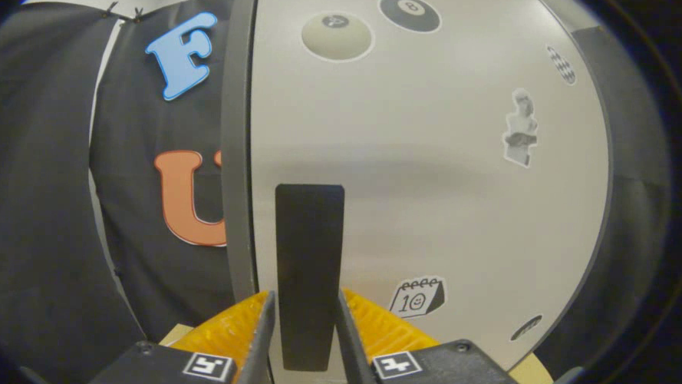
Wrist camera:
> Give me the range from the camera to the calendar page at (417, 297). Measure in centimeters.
16.7 cm
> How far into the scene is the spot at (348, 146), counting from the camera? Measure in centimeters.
14.7 cm
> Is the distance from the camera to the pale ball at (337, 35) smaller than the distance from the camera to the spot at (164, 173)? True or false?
True
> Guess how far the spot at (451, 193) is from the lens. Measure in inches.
6.2 in
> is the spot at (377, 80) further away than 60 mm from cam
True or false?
True
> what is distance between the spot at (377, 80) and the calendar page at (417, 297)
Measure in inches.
7.0 in
